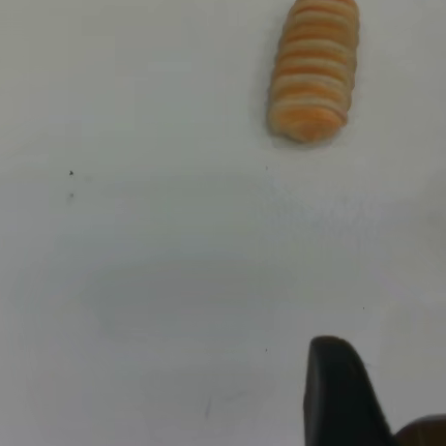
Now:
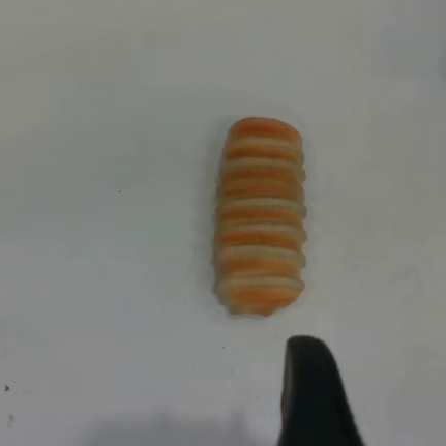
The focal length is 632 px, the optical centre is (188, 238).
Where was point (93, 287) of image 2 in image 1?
[158, 110]
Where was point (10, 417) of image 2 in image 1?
[72, 197]
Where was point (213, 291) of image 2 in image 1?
[264, 126]
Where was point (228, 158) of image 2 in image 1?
[291, 17]
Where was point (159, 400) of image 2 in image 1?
[205, 201]
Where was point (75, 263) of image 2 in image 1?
[145, 91]
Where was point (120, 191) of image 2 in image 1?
[192, 44]
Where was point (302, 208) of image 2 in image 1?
[354, 59]
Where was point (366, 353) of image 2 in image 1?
[399, 187]
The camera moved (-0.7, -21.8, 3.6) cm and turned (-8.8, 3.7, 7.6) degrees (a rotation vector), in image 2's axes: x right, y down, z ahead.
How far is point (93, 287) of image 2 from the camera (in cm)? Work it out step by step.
Match in image 1: (158, 110)
Lens distortion: small
With the camera's turn undone = (158, 110) rotated by (8.8, -3.7, -7.6) degrees = (90, 12)
Parallax in y = 12 - 287 = -275 px
Pixels from centre = 12 - 238 = -226 px
Depth = (focal length * move down - pixels from centre * move ahead) / parallax = (632 * (-21.8) - (-226) * 3.6) / (-275) = (-13777.6 - (-813.6)) / (-275) = -12964 / (-275) = 47.1 cm
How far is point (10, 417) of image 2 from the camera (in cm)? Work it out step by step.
Match in image 1: (72, 197)
Lens distortion: small
With the camera's turn undone = (72, 197) rotated by (8.8, -3.7, -7.6) degrees = (15, 116)
Parallax in y = 116 - 417 = -301 px
Pixels from centre = 116 - 238 = -122 px
Depth = (focal length * move down - pixels from centre * move ahead) / parallax = (632 * (-21.8) - (-122) * 3.6) / (-301) = (-13777.6 - (-439.2)) / (-301) = -13338.4 / (-301) = 44.3 cm
